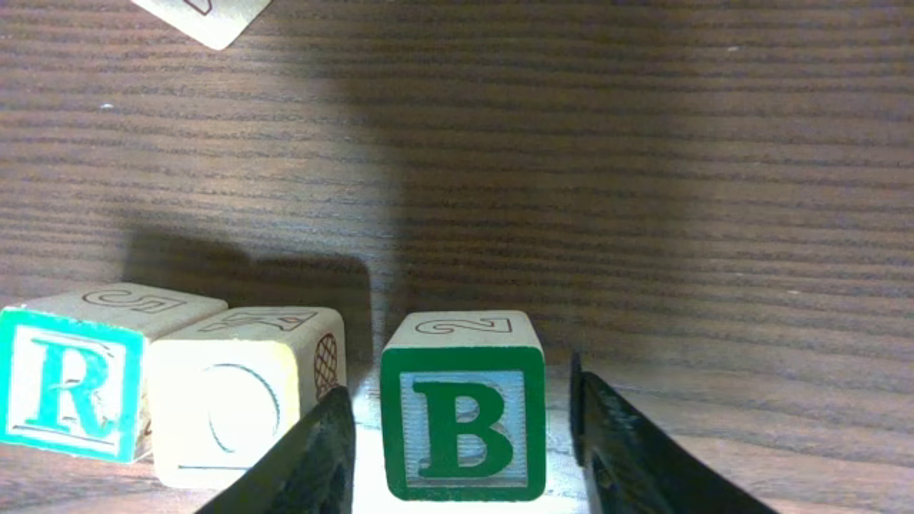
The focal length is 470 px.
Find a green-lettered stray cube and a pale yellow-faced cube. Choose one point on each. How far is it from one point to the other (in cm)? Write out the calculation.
Green-lettered stray cube: at (461, 357), depth: about 8.4 cm
Pale yellow-faced cube: at (246, 370), depth: about 8.7 cm
Difference across the image: about 4.1 cm
Depth difference = 8.7 - 8.4 = 0.3 cm
Straight-line distance = sqrt(difference across the image^2 + depth difference^2) = sqrt(4.1^2 + 0.3^2) = 4.1 cm
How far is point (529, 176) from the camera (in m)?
0.109
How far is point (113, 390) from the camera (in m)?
0.089
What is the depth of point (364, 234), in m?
0.113
